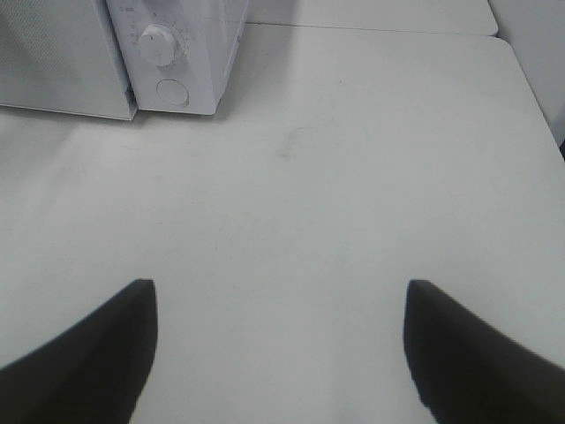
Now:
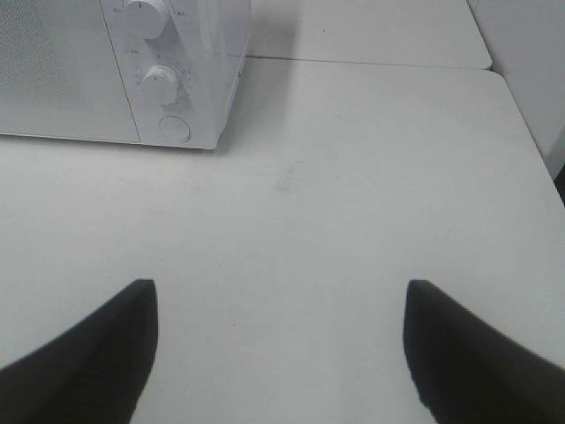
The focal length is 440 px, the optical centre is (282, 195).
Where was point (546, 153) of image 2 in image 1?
[552, 119]
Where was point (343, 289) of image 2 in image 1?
[344, 254]
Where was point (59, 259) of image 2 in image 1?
[56, 223]
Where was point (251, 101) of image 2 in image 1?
[251, 67]
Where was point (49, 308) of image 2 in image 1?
[47, 271]
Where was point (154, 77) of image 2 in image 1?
[151, 36]
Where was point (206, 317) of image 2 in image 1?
[205, 281]
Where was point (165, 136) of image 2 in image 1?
[163, 100]
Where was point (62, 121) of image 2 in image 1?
[56, 84]
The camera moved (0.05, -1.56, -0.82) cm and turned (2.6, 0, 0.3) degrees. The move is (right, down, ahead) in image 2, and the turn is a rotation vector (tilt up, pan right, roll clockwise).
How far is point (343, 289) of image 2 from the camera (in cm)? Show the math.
In image 1: (344, 254)
Lens distortion: small
Without the rotation = (344, 254) rotated by (-2.6, 0, -0.3) degrees = (345, 274)
Parallax in y = 274 - 289 = -15 px
Pixels from centre = 274 - 195 = 79 px
Depth = (focal length * move down - pixels from centre * move ahead) / parallax = (440 * (-1.56) - 79 * (-0.82)) / (-15) = (-686.4 - (-64.78)) / (-15) = -621.62 / (-15) = 41.4 cm
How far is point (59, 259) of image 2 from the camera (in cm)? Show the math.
In image 1: (56, 223)
Lens distortion: small
Without the rotation = (56, 223) rotated by (-2.6, 0, -0.3) degrees = (55, 244)
Parallax in y = 244 - 259 = -15 px
Pixels from centre = 244 - 195 = 49 px
Depth = (focal length * move down - pixels from centre * move ahead) / parallax = (440 * (-1.56) - 49 * (-0.82)) / (-15) = (-686.4 - (-40.18)) / (-15) = -646.22 / (-15) = 43.1 cm
